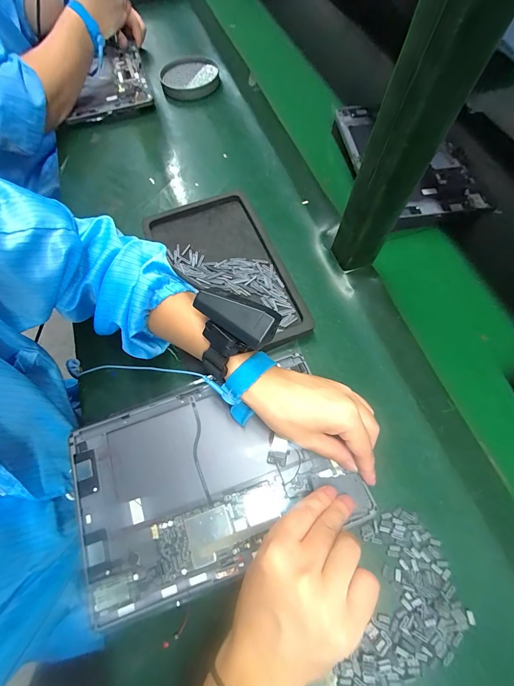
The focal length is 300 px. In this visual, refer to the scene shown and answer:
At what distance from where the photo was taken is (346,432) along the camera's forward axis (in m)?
0.248

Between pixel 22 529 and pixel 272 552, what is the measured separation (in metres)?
0.207

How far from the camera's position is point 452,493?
0.301 m

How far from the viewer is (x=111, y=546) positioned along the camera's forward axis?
25.6 centimetres

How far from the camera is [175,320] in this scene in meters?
0.286

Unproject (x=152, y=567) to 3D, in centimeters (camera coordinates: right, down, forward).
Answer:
(-9.1, 19.3, 25.1)

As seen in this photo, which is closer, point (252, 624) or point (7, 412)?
point (252, 624)

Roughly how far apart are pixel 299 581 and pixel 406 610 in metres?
0.154

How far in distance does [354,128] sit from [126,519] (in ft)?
2.115

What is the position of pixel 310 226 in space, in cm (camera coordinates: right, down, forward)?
(7.4, -16.5, 44.7)

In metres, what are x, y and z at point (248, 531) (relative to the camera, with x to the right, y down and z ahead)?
(-0.009, 0.166, 0.263)

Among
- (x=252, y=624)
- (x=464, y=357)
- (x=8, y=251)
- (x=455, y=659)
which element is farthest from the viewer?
(x=464, y=357)

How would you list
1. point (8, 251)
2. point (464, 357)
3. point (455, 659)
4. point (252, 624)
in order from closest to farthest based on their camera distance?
1. point (252, 624)
2. point (8, 251)
3. point (455, 659)
4. point (464, 357)

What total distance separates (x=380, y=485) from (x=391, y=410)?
79 millimetres

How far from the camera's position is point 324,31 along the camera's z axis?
0.815 m

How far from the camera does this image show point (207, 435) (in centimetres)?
30.1

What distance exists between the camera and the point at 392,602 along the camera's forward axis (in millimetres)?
264

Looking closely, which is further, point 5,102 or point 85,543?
point 5,102

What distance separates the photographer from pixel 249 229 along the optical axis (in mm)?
430

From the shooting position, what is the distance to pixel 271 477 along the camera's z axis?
0.283m

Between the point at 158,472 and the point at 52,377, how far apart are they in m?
0.147

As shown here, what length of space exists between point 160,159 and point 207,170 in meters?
0.093

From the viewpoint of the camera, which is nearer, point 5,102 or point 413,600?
point 413,600
